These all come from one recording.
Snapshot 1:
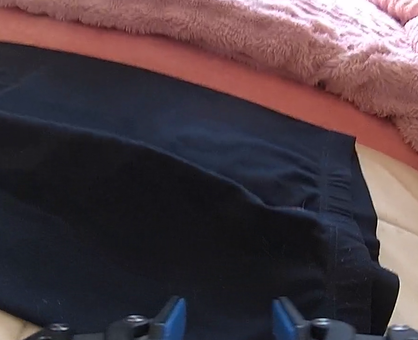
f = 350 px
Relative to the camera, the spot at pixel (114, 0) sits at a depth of 0.506 meters.
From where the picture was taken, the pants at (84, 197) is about 0.269 meters away.
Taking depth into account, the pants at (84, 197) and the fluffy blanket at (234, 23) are 0.366 meters apart.
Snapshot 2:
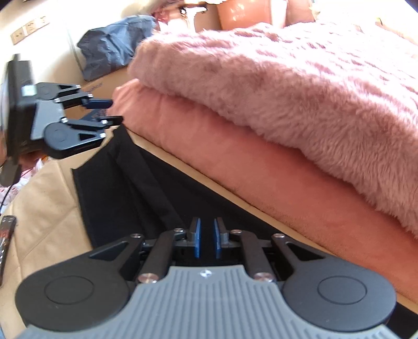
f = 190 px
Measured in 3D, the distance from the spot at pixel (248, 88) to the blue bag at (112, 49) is 0.990 meters.
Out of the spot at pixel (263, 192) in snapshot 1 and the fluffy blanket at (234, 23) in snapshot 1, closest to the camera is the spot at pixel (263, 192) in snapshot 1.
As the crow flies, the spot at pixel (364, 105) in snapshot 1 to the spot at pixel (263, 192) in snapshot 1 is 0.301 meters.
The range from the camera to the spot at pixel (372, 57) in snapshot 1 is 0.479 meters.
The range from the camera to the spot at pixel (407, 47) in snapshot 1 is 0.867 meters.
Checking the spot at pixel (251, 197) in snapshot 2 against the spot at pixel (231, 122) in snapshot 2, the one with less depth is the spot at pixel (251, 197) in snapshot 2.
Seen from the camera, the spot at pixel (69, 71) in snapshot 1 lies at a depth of 0.430 meters.
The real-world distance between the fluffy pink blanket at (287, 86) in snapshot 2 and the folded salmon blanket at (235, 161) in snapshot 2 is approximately 0.111 meters.
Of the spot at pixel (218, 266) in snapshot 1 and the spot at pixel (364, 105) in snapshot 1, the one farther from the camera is the spot at pixel (364, 105) in snapshot 1.
